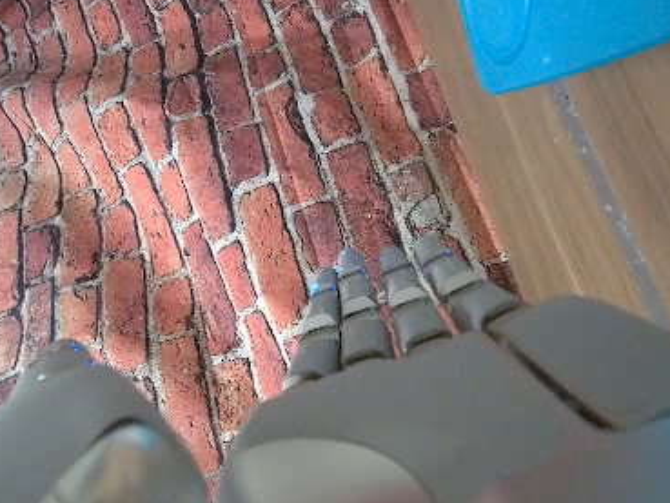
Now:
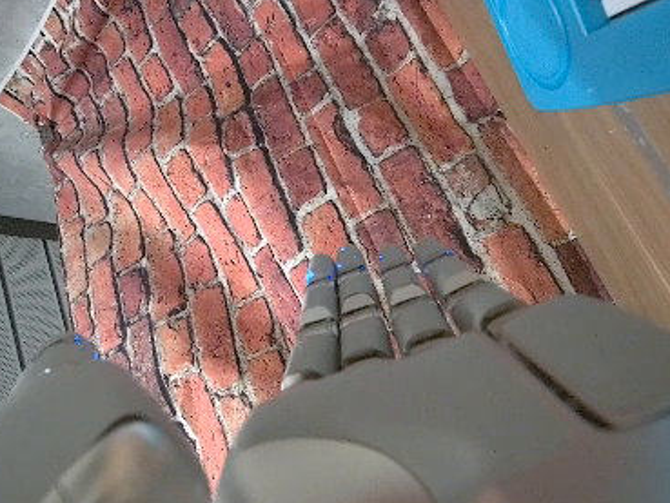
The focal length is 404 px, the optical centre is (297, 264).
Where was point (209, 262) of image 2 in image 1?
[133, 231]
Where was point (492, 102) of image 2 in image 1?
[446, 114]
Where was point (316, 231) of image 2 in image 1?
[252, 213]
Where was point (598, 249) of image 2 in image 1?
[526, 272]
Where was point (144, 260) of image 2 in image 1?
[58, 218]
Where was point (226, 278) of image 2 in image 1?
[149, 251]
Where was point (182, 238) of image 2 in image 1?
[106, 201]
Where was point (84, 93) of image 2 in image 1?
[19, 24]
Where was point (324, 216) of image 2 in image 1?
[262, 199]
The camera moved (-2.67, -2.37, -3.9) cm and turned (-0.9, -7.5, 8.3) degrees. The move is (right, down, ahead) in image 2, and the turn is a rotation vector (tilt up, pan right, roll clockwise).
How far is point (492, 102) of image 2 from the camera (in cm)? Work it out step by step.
Same point in image 1: (446, 114)
Lens distortion: small, but non-square pixels can throw off triangulation
Depth by eye: about 56.8 cm
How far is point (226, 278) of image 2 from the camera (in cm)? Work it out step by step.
Same point in image 1: (149, 251)
Lens distortion: small
Corrected for the turn = (149, 251) rotated by (0.9, 7.5, -8.3) degrees = (206, 262)
Disparity in x = 206 - 226 = -20 px
Pixels from centre = 206 - 297 = -91 px
Depth = (focal length * move right - pixels from centre * move ahead) / disparity = (404 * (-2.67) - (-91) * (-3.9)) / (-20) = (-1078.68 - 354.9) / (-20) = -1433.58 / (-20) = 71.7 cm
